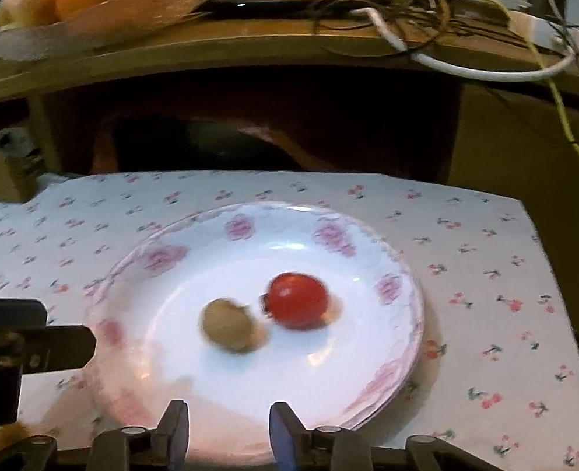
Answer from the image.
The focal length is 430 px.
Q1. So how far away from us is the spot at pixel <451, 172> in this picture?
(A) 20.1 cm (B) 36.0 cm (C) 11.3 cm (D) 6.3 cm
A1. B

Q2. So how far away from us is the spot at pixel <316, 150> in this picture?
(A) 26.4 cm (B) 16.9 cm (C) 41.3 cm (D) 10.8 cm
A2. C

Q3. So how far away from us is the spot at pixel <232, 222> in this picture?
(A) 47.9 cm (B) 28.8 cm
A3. B

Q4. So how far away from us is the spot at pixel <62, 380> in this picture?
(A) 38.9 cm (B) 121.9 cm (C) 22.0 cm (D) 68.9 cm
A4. C

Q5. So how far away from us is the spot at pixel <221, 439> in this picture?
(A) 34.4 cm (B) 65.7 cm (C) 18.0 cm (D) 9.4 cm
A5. C

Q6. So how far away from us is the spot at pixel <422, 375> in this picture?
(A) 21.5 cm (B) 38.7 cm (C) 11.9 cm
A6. A

